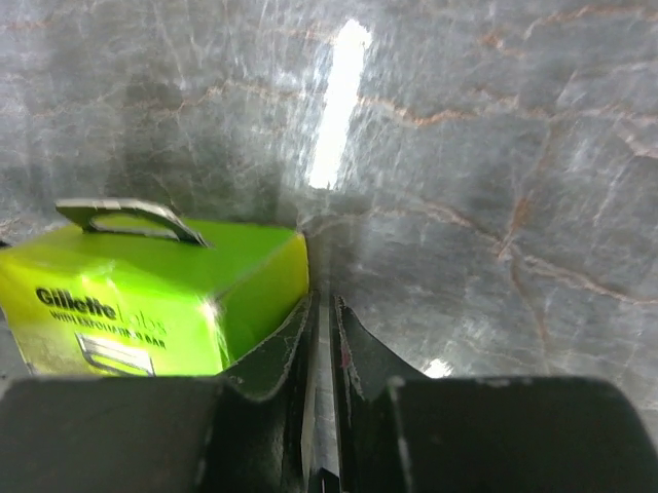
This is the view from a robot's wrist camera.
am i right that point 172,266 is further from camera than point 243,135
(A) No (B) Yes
(A) No

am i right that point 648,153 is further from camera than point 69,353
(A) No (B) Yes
(A) No

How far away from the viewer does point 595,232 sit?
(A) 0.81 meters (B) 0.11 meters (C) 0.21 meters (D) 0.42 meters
(B) 0.11 meters

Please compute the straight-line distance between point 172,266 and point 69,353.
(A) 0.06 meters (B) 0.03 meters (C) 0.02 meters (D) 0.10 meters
(A) 0.06 meters

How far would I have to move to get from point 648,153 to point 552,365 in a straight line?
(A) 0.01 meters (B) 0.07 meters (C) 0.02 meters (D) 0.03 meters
(B) 0.07 meters

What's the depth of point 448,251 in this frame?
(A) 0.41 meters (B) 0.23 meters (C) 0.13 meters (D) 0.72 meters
(C) 0.13 meters

